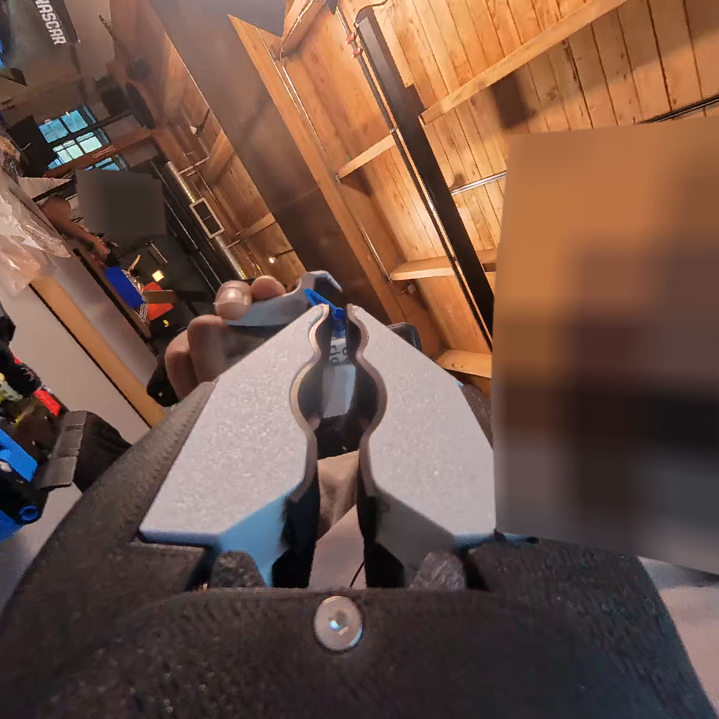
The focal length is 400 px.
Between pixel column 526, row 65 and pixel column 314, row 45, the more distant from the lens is pixel column 314, row 45.
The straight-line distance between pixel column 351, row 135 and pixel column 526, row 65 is one hundred ninety-four centimetres.
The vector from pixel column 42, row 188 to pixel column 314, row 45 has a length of two hundred seventy-nine centimetres.
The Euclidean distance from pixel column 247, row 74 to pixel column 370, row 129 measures one hundred thirty-seven centimetres.
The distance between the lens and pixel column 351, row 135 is four hundred two centimetres.
